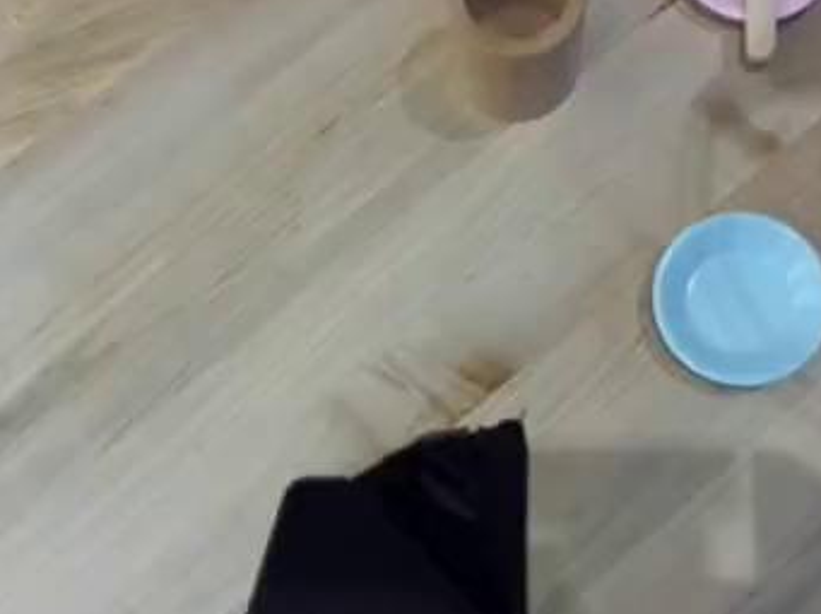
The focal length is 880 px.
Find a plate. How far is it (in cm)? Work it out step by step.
Pixel: (742, 285)
Edge pixels: (742, 213), (742, 386)
Apparent size = 386 − 213 = 173 px
Actual size ≈ 7.8 cm
Distance = focal length × actual size ÷ apparent size = 880 × 7.8 ÷ 173 = 39.7 cm
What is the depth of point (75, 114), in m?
0.411
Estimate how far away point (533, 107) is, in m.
0.401
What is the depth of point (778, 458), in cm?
38.7
